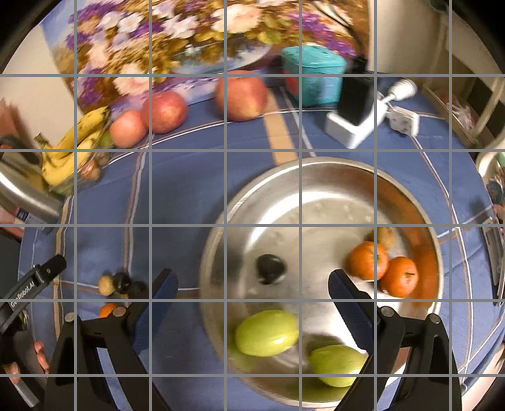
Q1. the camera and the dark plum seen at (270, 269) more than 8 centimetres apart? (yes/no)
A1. Yes

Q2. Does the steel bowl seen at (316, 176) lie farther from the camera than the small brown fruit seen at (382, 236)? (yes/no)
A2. Yes

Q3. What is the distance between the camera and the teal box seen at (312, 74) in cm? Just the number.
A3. 19.8

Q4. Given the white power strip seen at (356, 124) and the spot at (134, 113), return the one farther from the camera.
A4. spot at (134, 113)

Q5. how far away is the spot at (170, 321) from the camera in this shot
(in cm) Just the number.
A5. 16.6

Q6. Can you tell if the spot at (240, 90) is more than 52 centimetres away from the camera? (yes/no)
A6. No

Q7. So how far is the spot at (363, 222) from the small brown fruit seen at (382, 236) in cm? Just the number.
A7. 3.0

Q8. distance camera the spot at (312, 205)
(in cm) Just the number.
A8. 19.1

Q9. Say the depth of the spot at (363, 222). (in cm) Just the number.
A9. 17.7

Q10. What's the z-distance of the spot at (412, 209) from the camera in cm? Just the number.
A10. 14.6

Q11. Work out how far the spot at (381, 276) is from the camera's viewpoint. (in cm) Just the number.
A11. 13.5

